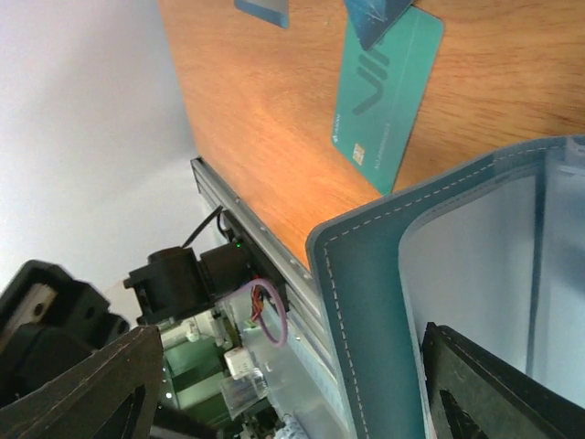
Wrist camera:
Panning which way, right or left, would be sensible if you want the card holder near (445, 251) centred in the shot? Right
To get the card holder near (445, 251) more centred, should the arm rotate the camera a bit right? Yes
